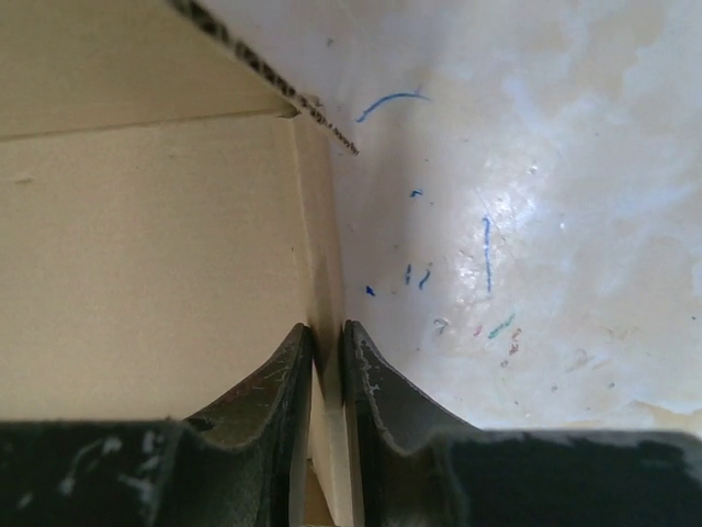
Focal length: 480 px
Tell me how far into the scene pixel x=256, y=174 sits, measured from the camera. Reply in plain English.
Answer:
I'd say 147 millimetres.
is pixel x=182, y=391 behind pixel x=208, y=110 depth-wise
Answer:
Yes
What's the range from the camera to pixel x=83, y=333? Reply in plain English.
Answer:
Maybe 176 millimetres.
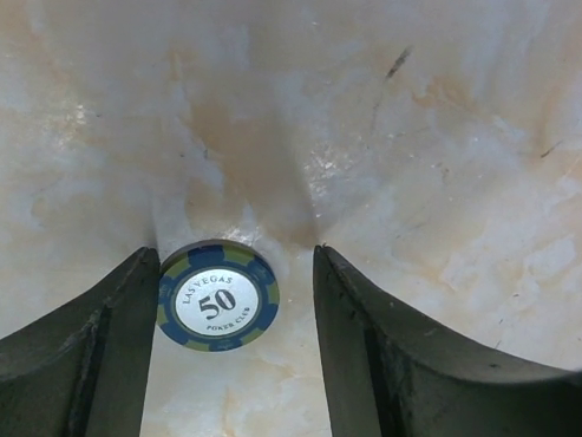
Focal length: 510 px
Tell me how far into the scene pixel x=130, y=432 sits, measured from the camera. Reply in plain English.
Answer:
I'd say 109 millimetres.
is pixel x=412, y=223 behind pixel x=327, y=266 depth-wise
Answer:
Yes
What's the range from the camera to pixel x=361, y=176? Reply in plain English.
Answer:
Maybe 149 millimetres.
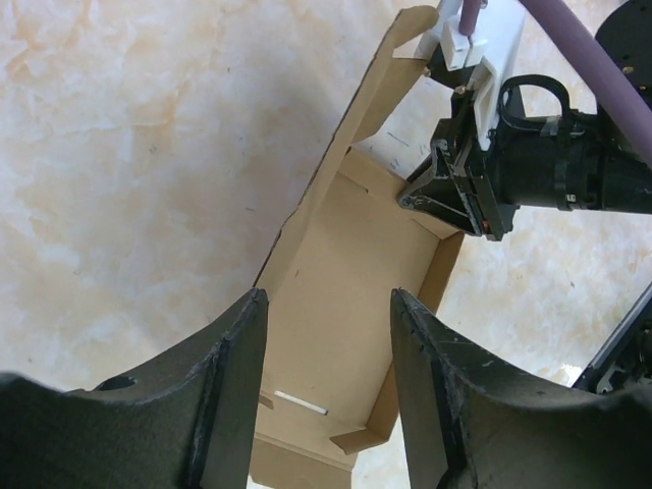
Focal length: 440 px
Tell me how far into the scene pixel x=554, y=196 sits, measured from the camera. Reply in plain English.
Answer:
I'd say 261 millimetres.
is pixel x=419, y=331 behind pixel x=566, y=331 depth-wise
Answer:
No
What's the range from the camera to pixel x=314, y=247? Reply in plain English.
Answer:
Maybe 366 millimetres.
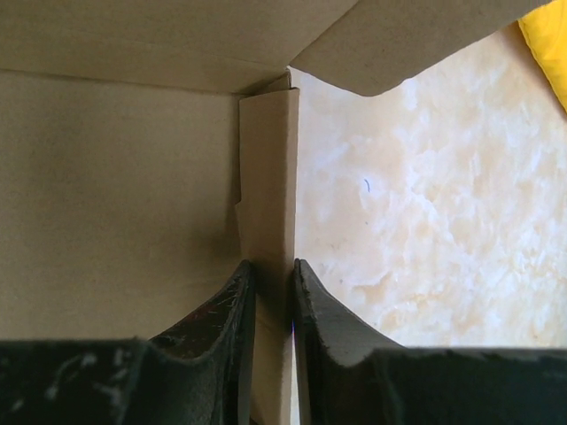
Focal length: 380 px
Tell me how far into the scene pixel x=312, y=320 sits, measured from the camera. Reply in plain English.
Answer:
I'd say 87 millimetres.
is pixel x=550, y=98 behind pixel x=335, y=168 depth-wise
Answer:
Yes
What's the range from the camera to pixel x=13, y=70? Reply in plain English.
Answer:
Maybe 110 millimetres.
